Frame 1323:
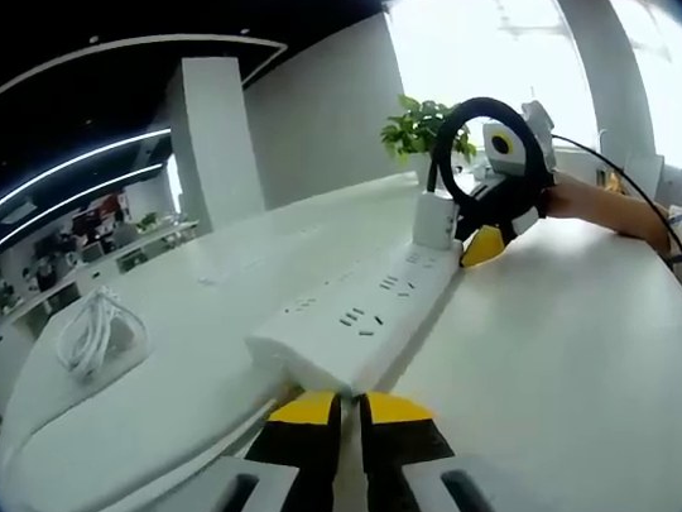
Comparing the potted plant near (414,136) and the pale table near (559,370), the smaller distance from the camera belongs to the pale table.
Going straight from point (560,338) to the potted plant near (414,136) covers 101.4 cm.
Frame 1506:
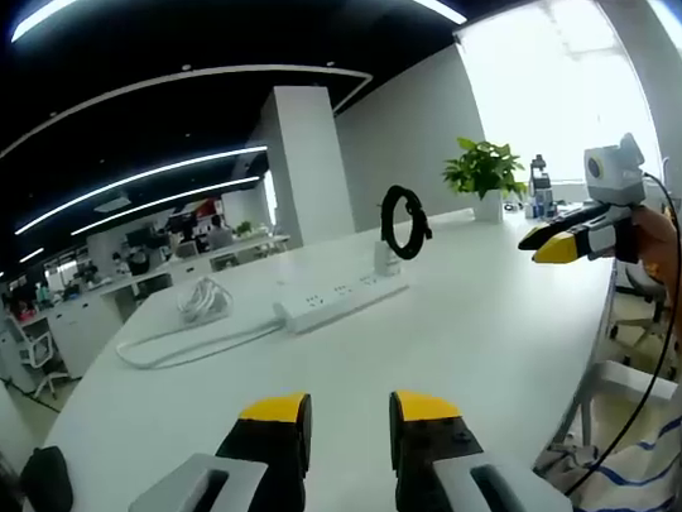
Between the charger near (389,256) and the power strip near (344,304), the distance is 10.2 cm.
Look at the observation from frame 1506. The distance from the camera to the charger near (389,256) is 39.1 cm.
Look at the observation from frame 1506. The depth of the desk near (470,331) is 23.7 cm.
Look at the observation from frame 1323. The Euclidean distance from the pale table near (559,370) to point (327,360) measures 12.9 cm.
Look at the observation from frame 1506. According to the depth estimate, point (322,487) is 10.3 cm from the camera.
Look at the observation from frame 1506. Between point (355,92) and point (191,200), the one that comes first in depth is point (355,92).
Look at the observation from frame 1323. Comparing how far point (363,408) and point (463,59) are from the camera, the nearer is point (363,408).
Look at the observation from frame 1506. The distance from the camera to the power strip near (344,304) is 34.7 cm.
